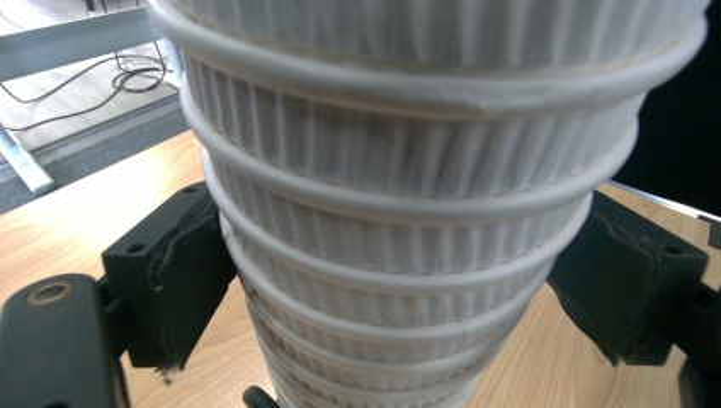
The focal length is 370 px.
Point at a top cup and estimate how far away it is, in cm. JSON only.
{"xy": [482, 34], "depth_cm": 3.2}
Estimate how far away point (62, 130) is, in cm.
159.2
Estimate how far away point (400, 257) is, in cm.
4.7
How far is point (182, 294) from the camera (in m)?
0.073
